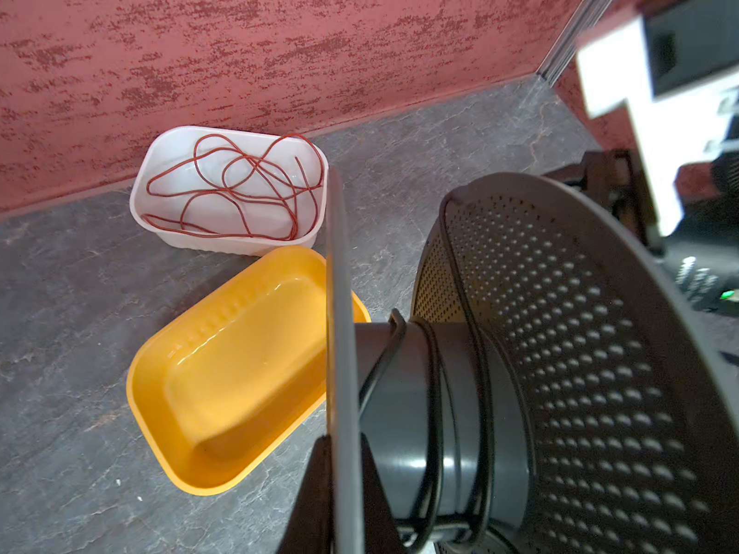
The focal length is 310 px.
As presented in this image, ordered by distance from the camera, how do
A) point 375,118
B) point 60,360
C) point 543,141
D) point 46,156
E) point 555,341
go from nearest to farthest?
point 555,341 < point 60,360 < point 46,156 < point 375,118 < point 543,141

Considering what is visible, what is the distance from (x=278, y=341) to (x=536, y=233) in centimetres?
34.3

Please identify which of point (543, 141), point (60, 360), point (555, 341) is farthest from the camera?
point (543, 141)

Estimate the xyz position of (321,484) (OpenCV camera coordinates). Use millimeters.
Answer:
(-11, 45, 72)

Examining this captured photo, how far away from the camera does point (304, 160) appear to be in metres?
0.444

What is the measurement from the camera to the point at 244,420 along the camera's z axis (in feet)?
1.149

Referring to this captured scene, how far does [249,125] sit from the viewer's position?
1.594 ft

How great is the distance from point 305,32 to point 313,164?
6.24 inches

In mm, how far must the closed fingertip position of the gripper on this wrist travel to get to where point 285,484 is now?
306

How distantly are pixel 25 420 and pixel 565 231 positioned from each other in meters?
0.518

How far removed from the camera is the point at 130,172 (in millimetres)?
450

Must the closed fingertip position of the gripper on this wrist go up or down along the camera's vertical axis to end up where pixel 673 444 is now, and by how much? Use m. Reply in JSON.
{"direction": "up", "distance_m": 0.020}

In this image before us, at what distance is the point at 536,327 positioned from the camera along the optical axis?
0.350 ft

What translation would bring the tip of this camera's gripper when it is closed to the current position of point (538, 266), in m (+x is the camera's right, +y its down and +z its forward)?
(0.064, -0.053, 0.012)

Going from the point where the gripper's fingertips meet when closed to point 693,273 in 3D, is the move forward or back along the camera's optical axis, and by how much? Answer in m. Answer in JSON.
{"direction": "forward", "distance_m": 0.075}

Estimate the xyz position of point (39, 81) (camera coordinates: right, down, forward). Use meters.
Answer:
(-0.369, -0.205, 0.311)

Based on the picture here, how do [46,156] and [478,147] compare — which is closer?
[46,156]

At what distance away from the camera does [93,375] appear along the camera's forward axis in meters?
0.341

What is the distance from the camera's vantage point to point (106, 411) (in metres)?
0.330

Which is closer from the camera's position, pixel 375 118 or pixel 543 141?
pixel 375 118

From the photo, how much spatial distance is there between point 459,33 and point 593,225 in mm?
587

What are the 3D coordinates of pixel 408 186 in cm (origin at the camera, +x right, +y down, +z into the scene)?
(6.2, -14.0, 52.3)

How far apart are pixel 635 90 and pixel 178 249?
470 mm

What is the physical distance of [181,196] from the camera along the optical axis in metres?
0.433

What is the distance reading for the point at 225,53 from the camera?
382 millimetres

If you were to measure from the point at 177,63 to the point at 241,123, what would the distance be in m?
0.119

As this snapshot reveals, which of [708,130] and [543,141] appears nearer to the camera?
[708,130]
